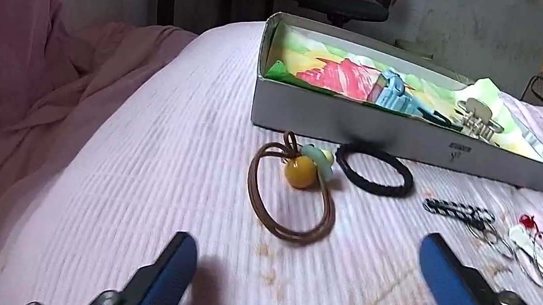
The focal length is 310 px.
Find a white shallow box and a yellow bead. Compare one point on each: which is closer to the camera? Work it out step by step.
White shallow box: at (281, 107), depth ≈ 20.4 cm
Yellow bead: at (301, 170), depth ≈ 16.6 cm
Comparison: 16.6 < 20.4
Answer: yellow bead
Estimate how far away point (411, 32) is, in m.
2.08
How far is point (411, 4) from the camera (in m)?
1.96
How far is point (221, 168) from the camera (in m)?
0.17
